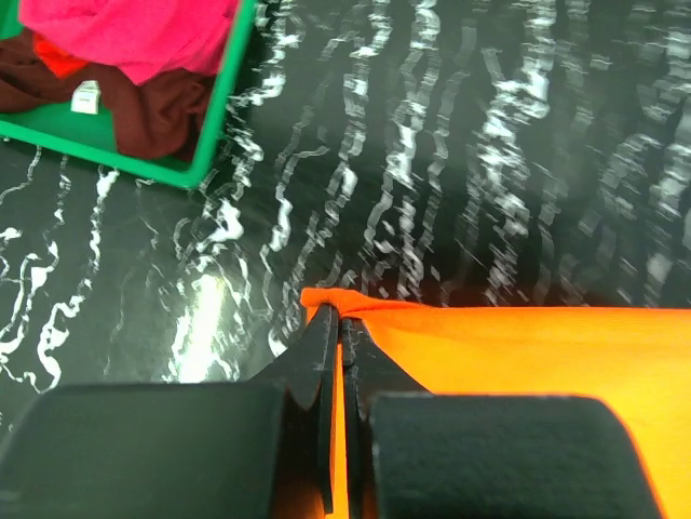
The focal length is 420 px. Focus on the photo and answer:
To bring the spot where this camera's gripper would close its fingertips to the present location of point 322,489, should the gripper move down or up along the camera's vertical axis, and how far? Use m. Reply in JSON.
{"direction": "down", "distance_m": 0.020}

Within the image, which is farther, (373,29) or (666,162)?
(666,162)

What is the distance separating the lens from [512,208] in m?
0.463

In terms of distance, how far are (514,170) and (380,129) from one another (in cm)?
15.6

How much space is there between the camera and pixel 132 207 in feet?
1.365

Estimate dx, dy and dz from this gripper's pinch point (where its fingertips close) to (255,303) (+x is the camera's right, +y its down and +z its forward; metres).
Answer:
(-0.091, 0.021, 0.279)

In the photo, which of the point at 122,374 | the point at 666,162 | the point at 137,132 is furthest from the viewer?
the point at 666,162

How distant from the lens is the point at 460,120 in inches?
18.06

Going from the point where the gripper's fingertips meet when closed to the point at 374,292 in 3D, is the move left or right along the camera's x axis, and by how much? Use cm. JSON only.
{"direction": "right", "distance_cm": 3.0}

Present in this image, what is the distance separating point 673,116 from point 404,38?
332 mm

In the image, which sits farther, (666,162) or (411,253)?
(666,162)

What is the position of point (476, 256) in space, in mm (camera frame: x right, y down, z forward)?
(141, -7, 457)

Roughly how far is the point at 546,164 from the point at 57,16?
0.485m

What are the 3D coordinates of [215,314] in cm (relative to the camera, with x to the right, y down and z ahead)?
(-13.3, 5.1, 42.3)

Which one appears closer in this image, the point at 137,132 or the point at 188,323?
the point at 137,132

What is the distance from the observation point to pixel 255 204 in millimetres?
430

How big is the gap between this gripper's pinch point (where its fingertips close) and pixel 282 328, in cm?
29.3

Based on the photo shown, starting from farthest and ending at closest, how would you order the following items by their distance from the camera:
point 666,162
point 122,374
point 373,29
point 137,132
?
point 666,162, point 373,29, point 122,374, point 137,132

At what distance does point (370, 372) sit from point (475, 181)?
0.411 meters

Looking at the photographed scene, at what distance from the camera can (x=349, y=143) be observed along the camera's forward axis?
44.3 centimetres

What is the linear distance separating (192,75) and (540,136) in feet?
1.217

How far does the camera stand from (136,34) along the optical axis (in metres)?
0.342

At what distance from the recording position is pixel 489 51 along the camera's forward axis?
1.527ft

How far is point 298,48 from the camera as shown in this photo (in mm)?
440

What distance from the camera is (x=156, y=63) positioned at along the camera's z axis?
358 mm

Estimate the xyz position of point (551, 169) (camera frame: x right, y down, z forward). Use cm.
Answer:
(22.9, -10.6, 47.0)

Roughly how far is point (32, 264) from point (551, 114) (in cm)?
56.6
